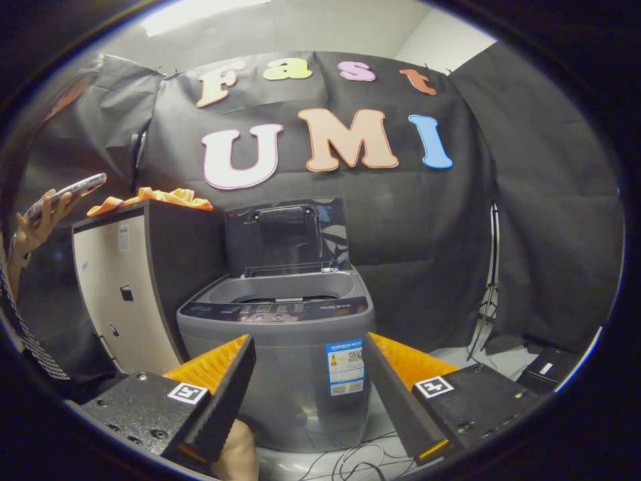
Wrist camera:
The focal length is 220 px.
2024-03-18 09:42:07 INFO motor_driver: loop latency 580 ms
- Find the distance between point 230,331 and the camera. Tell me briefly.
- Roughly 12.4 inches from the viewpoint.
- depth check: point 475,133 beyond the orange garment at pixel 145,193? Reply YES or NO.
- YES
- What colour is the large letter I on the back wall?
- Bright blue
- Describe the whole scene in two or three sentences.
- A grey top-loading washing machine with its lid open stands in front of a wall covered in black sheeting, with colourful letters spelling "Fast UMI" above it. To its left is a cabinet with a crumpled orange cloth on top, and a hand holding a phone-like device reaches in at the far left. Two gripper jaws with black and orange parts point in from the bottom of the view.
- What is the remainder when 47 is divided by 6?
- The remainder is 5.
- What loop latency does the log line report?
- 580 ms
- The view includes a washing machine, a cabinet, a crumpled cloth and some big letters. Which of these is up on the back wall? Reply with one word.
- Letters
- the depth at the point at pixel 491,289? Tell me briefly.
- Roughly 36.5 inches.
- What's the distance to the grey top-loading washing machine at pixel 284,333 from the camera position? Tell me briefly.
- 12.2 inches or so.
